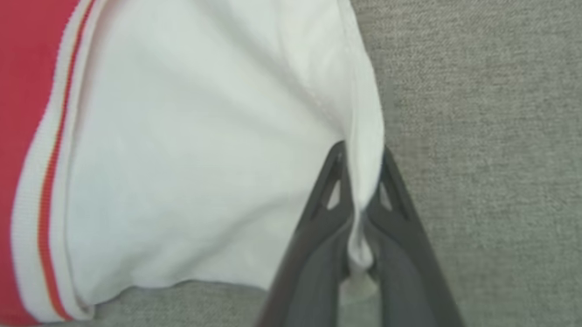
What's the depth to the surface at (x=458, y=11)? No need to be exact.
128 mm.
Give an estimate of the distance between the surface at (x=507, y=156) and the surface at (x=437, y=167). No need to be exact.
20 mm.
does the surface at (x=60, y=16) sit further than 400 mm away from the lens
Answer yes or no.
No.
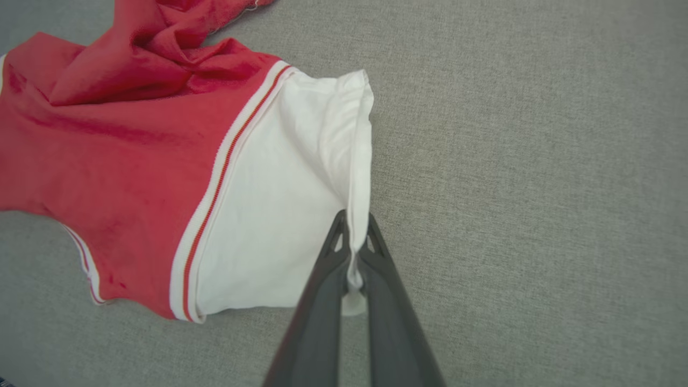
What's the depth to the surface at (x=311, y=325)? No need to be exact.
59 mm.
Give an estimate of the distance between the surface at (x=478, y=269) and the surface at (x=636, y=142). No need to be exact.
139 mm.
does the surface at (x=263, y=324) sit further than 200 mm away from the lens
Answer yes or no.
No.
